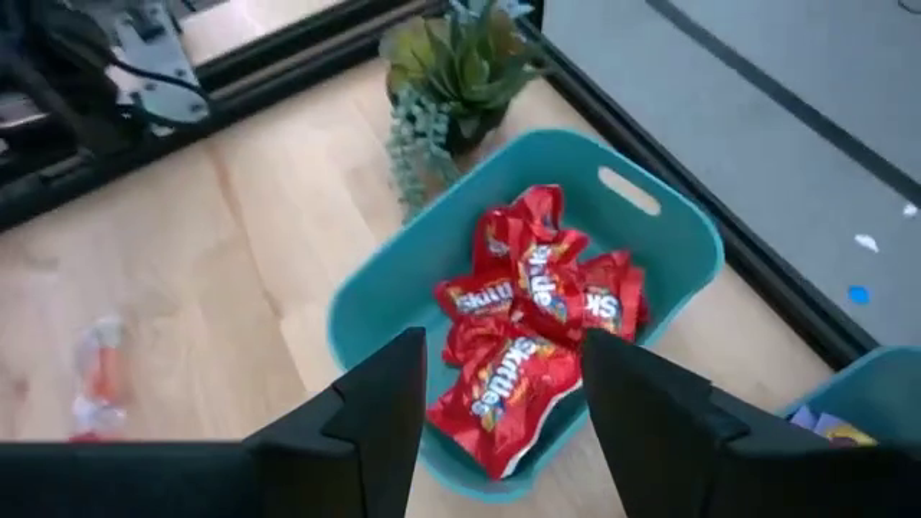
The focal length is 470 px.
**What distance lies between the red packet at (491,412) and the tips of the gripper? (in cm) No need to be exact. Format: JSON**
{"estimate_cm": 17}

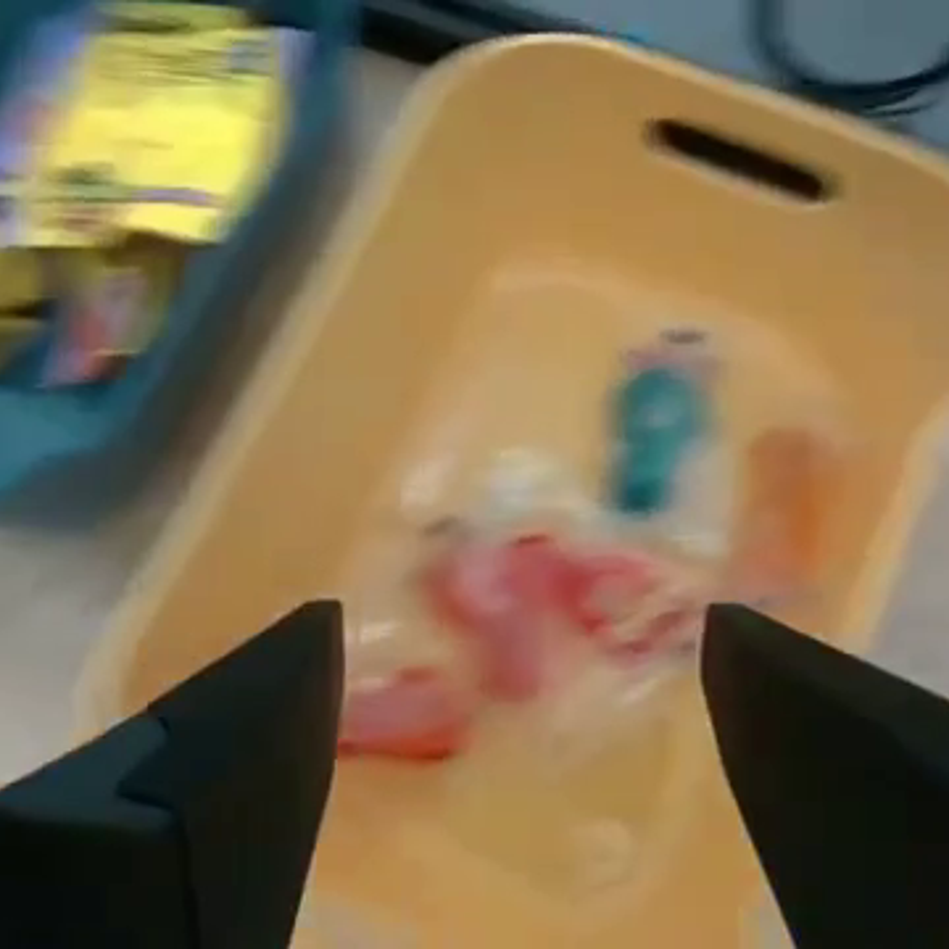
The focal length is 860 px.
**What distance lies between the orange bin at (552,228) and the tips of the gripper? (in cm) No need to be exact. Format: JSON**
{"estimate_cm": 18}

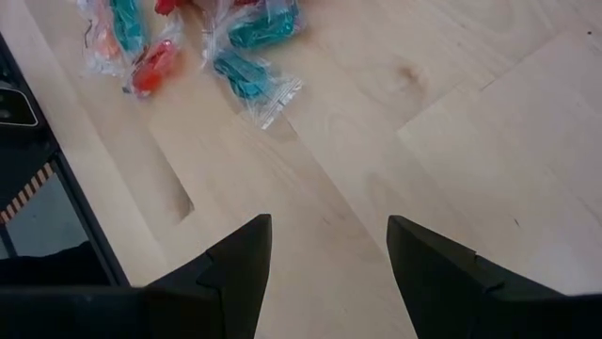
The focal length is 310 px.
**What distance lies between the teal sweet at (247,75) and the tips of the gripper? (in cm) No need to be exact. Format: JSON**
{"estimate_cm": 13}

